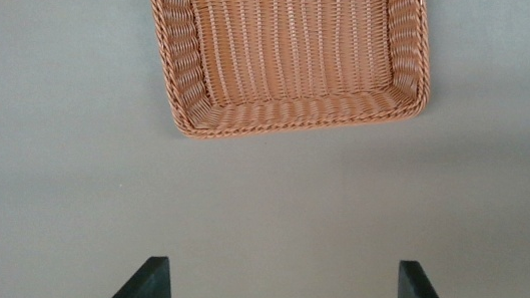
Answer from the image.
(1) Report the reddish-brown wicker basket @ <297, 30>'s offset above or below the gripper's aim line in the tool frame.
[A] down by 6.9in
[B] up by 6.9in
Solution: B
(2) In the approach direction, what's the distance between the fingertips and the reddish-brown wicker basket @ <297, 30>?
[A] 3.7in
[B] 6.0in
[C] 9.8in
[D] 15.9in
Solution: D
